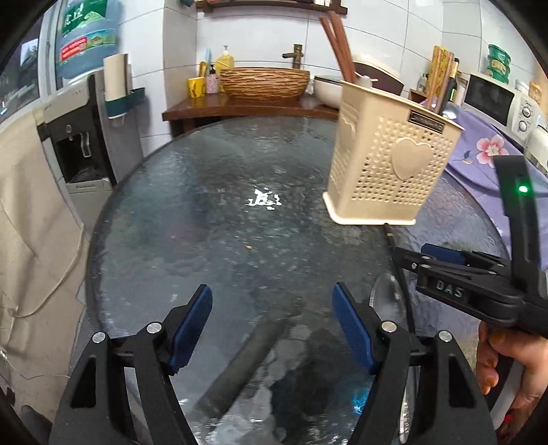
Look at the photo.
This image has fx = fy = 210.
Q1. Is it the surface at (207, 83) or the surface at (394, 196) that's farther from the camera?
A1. the surface at (207, 83)

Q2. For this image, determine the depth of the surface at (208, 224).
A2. 0.233 metres

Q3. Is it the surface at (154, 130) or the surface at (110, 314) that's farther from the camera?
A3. the surface at (154, 130)

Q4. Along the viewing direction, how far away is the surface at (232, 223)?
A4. 0.236 metres

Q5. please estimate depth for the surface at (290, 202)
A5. 0.268 metres

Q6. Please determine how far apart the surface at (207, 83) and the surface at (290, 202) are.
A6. 0.956 metres

